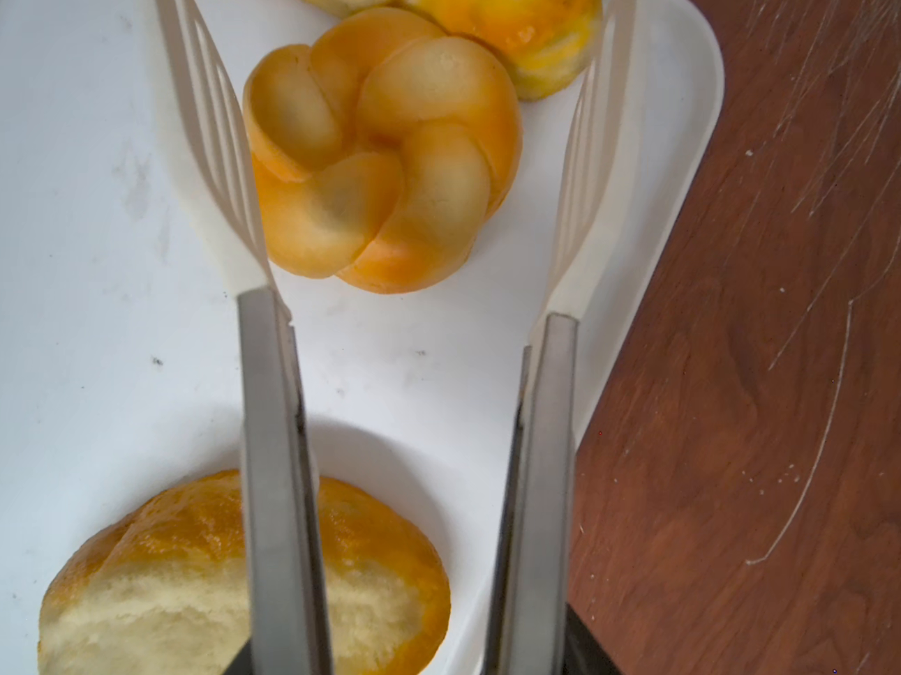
Question: Is the large oval loaf at (182, 620) to the right of the knot roll at (382, 149) or to the left of it, in the image?
Answer: Left.

Question: If we drive the gripper forward 0.58 inches, do the fingertips go past the point where they'd be even with the large oval loaf at (182, 620)? True or false?
Answer: False.

Question: Up or down in the image: which way must the knot roll at (382, 149) move to reach the large oval loaf at (182, 620)?
Answer: Down.

